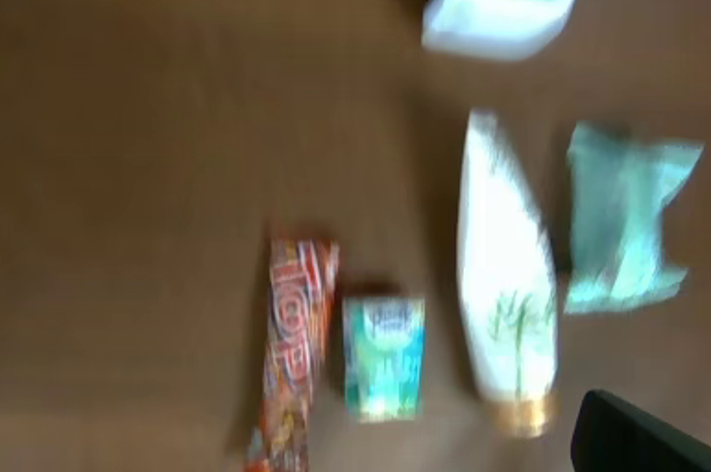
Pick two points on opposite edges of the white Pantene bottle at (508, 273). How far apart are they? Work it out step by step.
Physical span ~ 6.3 cm
Endpoints: (458, 276), (552, 272)
Span in pixels = sqrt((552 - 458)**2 + (276 - 272)**2) = 94 px
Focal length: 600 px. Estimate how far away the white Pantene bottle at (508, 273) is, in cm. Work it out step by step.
Depth = focal length * physical span / span in pixels = 600 * 6.3 / 94 = 40.2 cm
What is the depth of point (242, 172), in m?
0.409
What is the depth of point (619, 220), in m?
0.412
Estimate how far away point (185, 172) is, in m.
0.403
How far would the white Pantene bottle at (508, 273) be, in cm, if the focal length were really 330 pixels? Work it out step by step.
Depth = focal length * physical span / span in pixels = 330 * 6.3 / 94 = 22.1 cm
